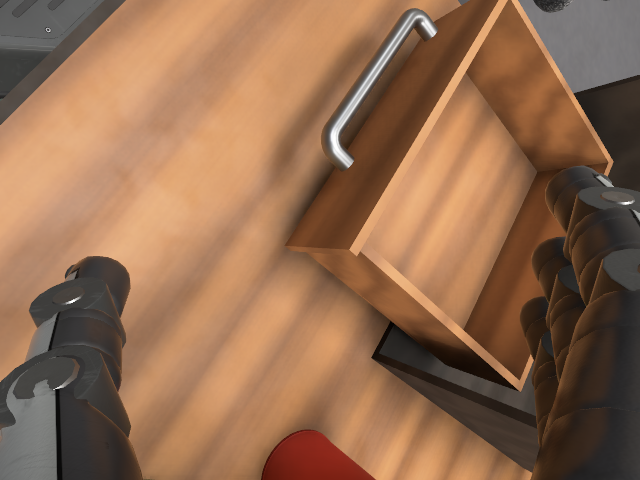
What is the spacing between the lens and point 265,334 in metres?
0.291

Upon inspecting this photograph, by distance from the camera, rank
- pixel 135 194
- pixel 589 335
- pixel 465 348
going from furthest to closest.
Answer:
pixel 465 348, pixel 135 194, pixel 589 335

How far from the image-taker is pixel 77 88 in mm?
231

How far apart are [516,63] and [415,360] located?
0.256 metres

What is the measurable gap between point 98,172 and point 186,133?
0.188 ft

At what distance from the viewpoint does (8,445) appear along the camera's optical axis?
73 mm

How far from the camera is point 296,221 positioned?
0.302m

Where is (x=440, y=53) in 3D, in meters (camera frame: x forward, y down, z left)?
(0.288, -0.131, -0.085)

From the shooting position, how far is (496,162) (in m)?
0.377

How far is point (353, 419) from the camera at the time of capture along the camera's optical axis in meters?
0.331

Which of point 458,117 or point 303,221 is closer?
point 303,221

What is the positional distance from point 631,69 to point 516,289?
2.440 metres

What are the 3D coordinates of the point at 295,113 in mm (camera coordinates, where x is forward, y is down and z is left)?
(301, -93, 18)

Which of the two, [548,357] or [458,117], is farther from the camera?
[458,117]

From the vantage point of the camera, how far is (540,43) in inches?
11.87

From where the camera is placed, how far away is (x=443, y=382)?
0.275 meters

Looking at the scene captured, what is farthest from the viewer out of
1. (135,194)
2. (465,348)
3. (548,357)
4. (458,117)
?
(458,117)

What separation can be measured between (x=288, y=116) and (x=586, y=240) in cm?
24.3

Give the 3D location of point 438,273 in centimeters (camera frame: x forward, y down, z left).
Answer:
(34.1, 2.8, -9.9)

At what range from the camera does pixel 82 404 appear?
3.13 inches

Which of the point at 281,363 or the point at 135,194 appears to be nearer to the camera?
the point at 135,194

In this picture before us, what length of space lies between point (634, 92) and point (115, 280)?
1.279ft

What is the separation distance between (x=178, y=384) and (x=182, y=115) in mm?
171
